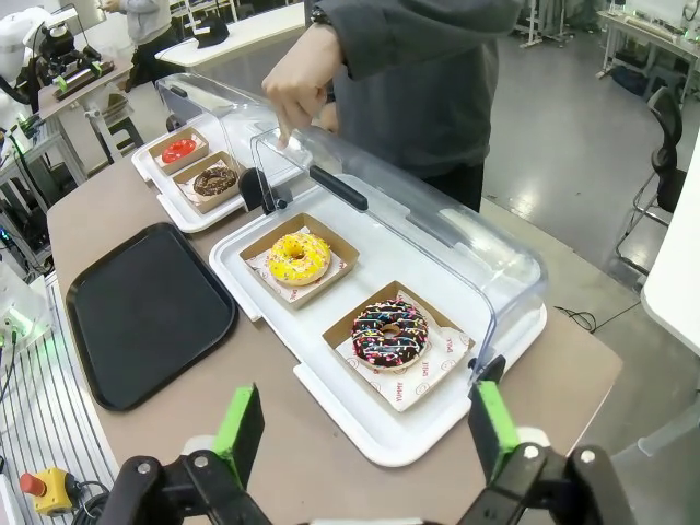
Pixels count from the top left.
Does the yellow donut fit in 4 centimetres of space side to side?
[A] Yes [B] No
B
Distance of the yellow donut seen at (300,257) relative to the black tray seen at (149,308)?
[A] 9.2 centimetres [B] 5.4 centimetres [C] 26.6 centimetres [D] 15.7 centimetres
C
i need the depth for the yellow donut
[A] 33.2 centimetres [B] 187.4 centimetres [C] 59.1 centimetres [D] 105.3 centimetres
C
